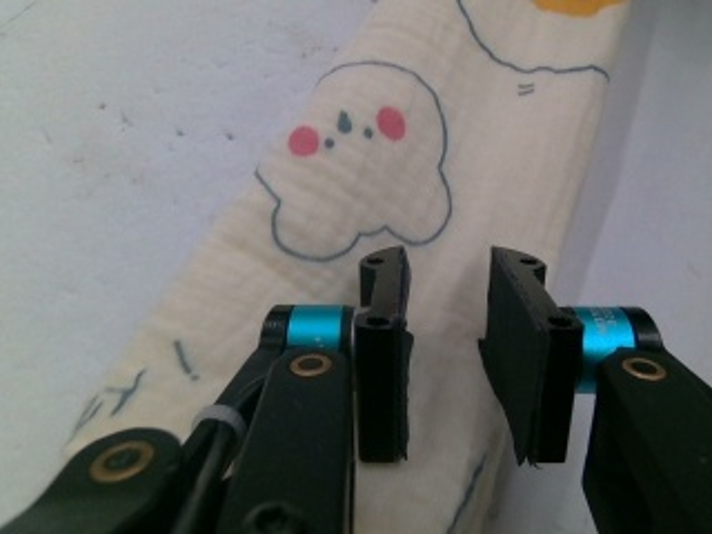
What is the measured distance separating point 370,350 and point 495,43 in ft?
0.374

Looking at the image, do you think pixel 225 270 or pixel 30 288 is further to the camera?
pixel 30 288

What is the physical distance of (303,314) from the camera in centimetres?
8.3

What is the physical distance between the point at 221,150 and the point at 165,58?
0.137 feet

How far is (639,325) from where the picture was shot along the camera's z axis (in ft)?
0.246

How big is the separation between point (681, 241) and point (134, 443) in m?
0.142

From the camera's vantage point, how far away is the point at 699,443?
0.052 m

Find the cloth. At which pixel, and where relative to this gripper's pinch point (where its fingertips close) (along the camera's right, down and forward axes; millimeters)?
(205, 334), offset (-49, 6, -15)

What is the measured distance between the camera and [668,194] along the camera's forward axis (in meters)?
0.136

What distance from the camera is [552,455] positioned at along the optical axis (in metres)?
0.073

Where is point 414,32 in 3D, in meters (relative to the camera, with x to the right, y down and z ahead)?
(0.017, -0.066, 0.134)

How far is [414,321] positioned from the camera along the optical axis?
99mm

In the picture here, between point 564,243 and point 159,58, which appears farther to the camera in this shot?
point 159,58

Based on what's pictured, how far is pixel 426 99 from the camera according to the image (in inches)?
4.96

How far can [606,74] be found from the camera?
0.144 meters

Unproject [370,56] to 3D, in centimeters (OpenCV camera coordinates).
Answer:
(0.4, -5.6, 12.8)

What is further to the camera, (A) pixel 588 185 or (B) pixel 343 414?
(A) pixel 588 185
